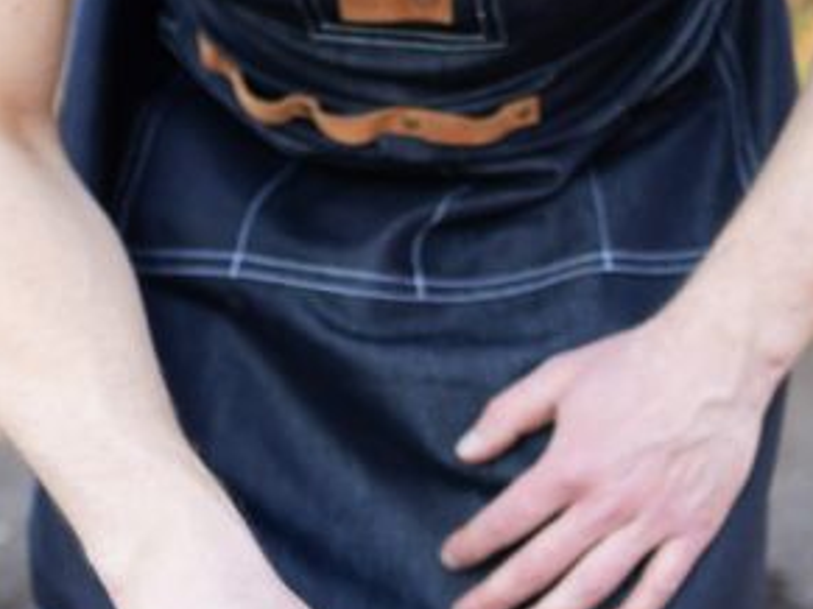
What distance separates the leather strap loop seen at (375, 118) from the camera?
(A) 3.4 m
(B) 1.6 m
B
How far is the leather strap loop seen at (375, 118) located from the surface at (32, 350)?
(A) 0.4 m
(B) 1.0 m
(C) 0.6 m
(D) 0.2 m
D
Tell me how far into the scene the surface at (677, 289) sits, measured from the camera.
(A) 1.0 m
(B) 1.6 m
B
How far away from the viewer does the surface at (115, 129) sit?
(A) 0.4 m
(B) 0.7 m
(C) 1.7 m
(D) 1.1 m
C
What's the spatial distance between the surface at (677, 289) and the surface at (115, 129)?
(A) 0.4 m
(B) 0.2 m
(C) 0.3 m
C
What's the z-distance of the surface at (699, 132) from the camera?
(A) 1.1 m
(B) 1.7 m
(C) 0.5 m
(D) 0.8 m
B
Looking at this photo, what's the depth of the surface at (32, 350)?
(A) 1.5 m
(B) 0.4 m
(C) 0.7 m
A
